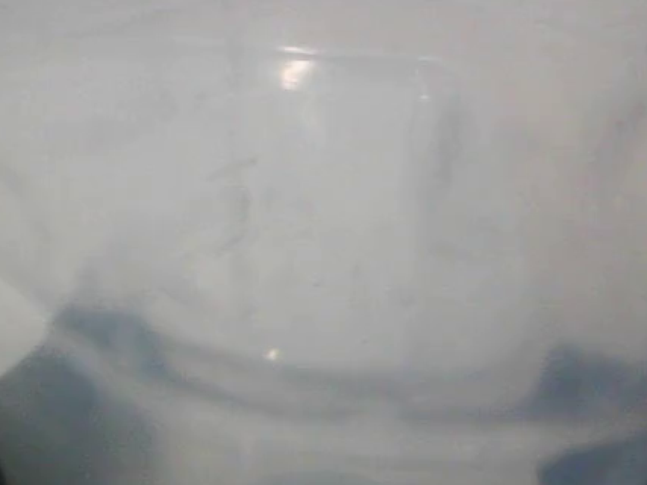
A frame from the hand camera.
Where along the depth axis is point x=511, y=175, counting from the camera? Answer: 274 millimetres
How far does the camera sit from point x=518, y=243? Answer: 251 millimetres
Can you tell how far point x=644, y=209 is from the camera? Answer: 269 millimetres
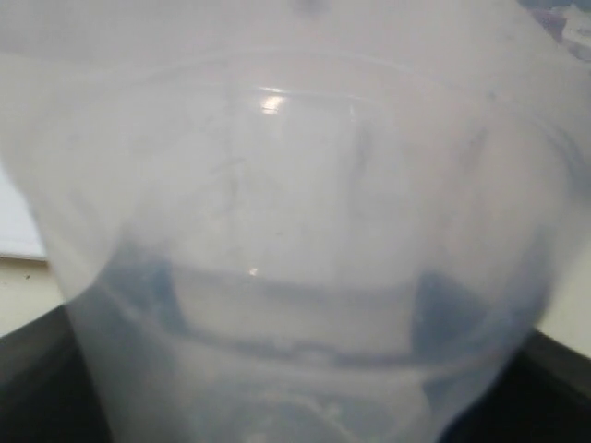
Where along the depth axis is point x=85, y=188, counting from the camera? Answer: 227 millimetres
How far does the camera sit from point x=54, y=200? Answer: 219 millimetres
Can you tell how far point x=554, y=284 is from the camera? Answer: 216 millimetres
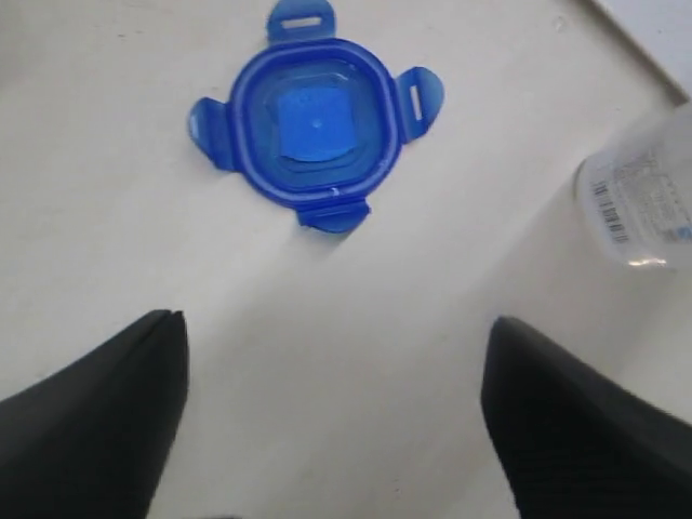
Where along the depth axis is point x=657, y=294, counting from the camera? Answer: 265 millimetres
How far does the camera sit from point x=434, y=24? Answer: 280 millimetres
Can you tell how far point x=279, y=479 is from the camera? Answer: 238 millimetres
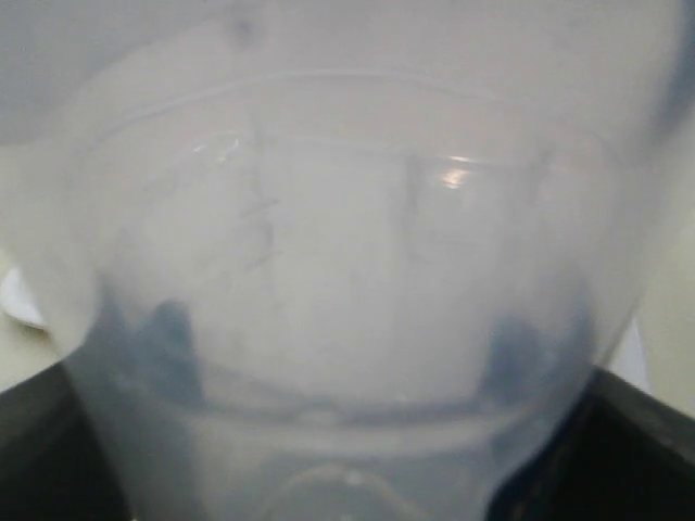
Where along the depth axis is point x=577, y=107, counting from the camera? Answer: 322 millimetres
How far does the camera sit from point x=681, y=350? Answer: 197 millimetres
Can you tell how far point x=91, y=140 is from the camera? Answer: 277 millimetres
